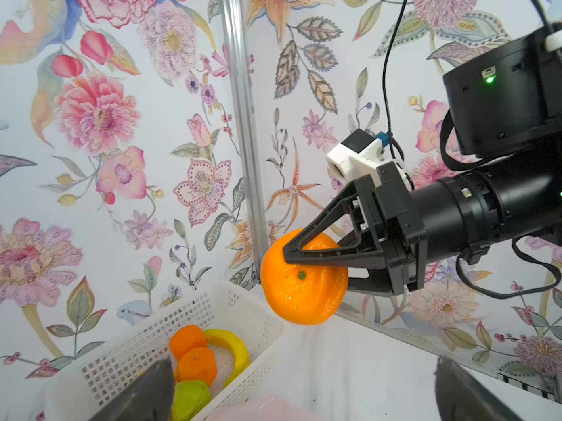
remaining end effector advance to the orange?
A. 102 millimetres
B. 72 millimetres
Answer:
A
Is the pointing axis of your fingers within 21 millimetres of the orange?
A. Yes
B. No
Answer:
B
